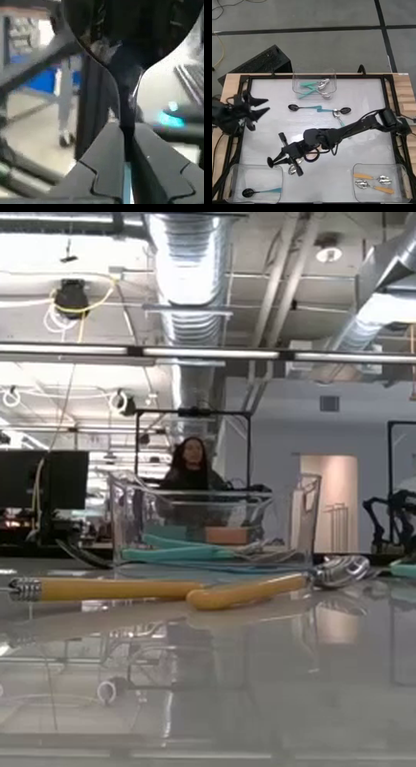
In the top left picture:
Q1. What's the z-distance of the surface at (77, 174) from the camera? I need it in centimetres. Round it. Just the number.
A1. 7

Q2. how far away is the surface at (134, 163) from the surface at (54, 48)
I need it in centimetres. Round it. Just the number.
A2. 53

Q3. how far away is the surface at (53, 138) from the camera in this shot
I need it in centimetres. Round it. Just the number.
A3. 243

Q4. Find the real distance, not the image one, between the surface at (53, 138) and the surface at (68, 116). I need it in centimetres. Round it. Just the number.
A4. 22

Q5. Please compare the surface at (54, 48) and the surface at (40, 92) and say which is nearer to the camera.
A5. surface at (54, 48)

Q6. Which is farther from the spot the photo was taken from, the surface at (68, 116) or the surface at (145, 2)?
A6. surface at (68, 116)

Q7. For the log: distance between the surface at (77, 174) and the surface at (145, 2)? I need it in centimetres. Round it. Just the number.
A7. 6

